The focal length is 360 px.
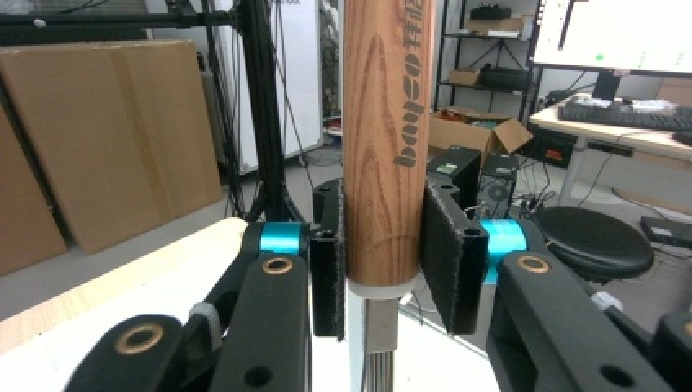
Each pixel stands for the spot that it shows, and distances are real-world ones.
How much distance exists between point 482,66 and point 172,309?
2960mm

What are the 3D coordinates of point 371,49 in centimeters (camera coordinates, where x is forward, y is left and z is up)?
(8.5, -0.6, 3.5)

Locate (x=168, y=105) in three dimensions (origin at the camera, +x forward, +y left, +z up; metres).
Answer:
(1.745, 0.873, 0.444)

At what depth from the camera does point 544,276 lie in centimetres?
6.5

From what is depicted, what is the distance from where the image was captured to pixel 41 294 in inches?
56.86

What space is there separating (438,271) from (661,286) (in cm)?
191.5

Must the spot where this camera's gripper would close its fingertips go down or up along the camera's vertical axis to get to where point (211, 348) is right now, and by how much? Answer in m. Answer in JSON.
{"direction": "down", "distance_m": 0.021}

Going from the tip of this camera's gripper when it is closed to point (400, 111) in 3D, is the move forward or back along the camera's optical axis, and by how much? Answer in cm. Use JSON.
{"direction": "back", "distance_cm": 2.4}

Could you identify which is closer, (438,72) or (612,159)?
(612,159)

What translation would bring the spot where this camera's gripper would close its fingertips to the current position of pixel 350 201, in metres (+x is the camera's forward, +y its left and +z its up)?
(-0.016, 0.008, 0.005)

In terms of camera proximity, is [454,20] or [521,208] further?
[454,20]

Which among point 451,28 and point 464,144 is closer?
point 464,144

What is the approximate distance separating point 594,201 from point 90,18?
225.8cm

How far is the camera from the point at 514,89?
8.296 ft

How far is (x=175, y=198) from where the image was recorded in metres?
1.90

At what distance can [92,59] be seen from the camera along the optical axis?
4.818 ft

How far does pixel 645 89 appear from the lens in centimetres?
191.9

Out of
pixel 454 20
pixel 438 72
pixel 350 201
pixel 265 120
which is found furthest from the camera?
pixel 438 72

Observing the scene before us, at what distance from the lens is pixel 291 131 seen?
7.862 feet

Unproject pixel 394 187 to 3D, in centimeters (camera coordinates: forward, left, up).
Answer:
(9.2, -1.3, 0.2)

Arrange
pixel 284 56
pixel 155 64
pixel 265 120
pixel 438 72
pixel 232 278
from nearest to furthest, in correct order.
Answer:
pixel 232 278, pixel 265 120, pixel 155 64, pixel 284 56, pixel 438 72

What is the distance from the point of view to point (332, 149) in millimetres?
2889

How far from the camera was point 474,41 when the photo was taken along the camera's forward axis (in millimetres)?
2824

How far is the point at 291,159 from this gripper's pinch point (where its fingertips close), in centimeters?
264.7

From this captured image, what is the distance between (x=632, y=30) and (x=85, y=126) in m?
2.12

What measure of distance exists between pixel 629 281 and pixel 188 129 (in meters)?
2.17

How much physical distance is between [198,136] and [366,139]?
2.00 metres
